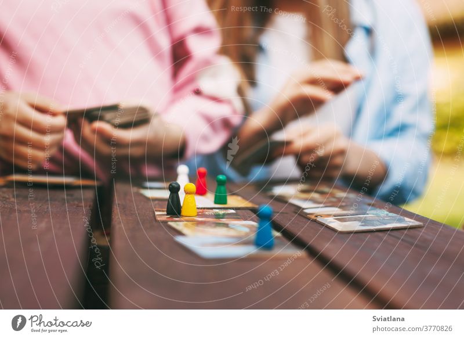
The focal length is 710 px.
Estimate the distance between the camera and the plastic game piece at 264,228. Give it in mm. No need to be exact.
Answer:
Approx. 431 mm
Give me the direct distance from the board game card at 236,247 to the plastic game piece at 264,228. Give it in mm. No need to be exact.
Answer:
Approx. 25 mm
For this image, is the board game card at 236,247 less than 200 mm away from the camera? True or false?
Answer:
False
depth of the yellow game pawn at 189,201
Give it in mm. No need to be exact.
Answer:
Approx. 484 mm
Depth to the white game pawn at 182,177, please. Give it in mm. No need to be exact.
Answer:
Approx. 566 mm
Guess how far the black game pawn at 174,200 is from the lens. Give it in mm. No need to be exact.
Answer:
Approx. 485 mm
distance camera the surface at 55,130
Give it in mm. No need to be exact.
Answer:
Approx. 677 mm
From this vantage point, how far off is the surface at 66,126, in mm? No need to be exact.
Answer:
Approx. 683 mm
